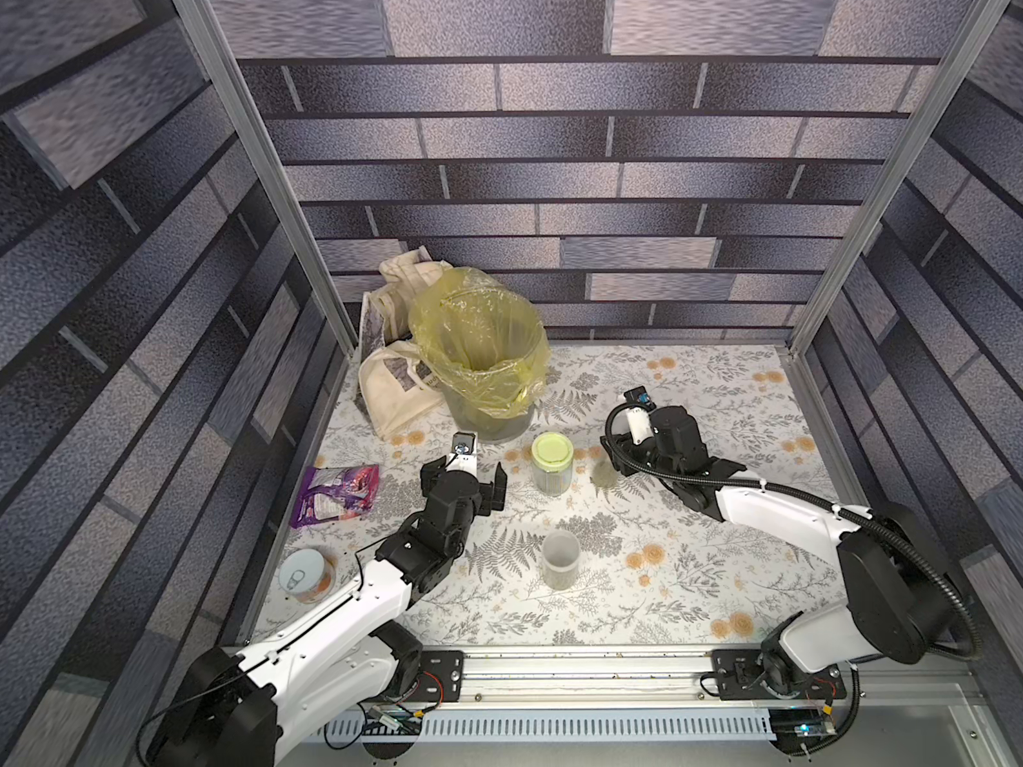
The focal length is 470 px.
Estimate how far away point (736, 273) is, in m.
1.12
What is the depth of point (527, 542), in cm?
89.9
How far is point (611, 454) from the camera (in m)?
0.81
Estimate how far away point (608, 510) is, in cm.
94.3
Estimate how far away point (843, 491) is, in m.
0.98
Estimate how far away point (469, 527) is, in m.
0.68
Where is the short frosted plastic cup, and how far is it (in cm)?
(560, 548), 76.6 cm
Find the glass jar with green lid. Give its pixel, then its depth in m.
(554, 452), 0.873 m
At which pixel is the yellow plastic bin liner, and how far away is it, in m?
(480, 338), 1.022 m
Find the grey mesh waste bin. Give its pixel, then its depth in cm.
(481, 426), 104.2 cm
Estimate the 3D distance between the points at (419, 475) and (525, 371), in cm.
25.6
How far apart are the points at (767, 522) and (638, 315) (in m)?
0.74
